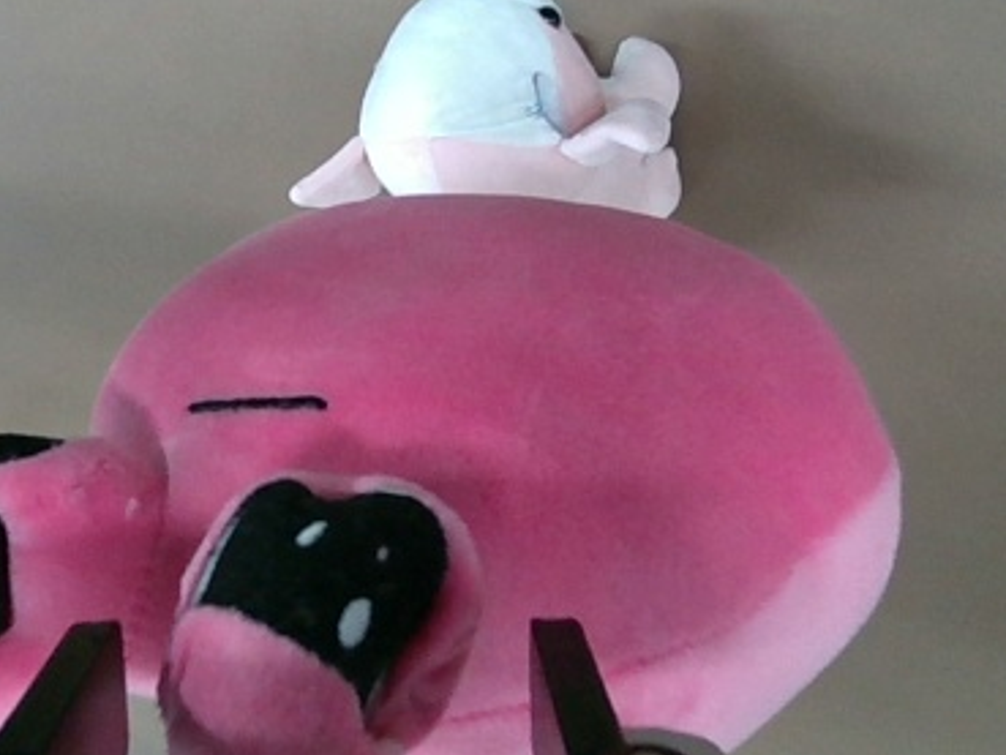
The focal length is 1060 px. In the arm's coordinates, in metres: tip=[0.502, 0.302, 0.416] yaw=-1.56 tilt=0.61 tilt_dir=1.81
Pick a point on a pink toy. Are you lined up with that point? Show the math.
Pink toy: at (421, 426)
Going straight down, the gripper lands at: (324, 663)
Gap right in the image ≈ -0.007 m, ignoring height (the point only appears right of the landing spot because of the viewpoint)
Gap up in the image ≈ 0.024 m
Image right, in the arm's axes = (cos(yaw), sin(yaw)) = (cos(-1.56), sin(-1.56)) = (0.011, -1.000)
Image up, in the arm's axes = (-sin(yaw), cos(yaw)) = (1.000, 0.011)
Move = gap right × image right + gap up × image up = -0.007 × (0.011, -1.000) + 0.024 × (1.000, 0.011) = (0.024, 0.007) m
New position = tip + move = (0.502, 0.302) + (0.024, 0.007) = (0.526, 0.309) m
Length of the move = √(0.024² + 0.007²) = 0.025 m
Lined up (within 0.02 m)? 0.025 ≥ 0.02, so no
